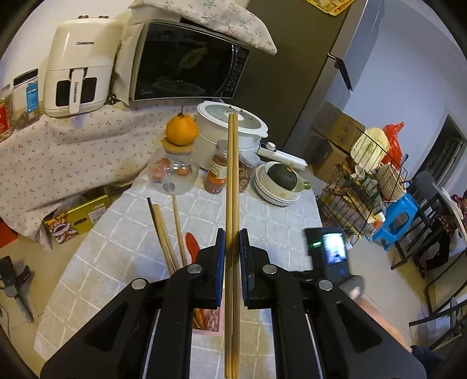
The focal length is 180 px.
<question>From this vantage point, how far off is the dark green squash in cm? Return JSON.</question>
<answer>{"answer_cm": 52.3}</answer>
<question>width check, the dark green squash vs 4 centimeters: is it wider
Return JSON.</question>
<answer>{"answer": true}</answer>
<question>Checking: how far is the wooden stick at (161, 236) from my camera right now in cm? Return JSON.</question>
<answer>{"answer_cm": 18.5}</answer>
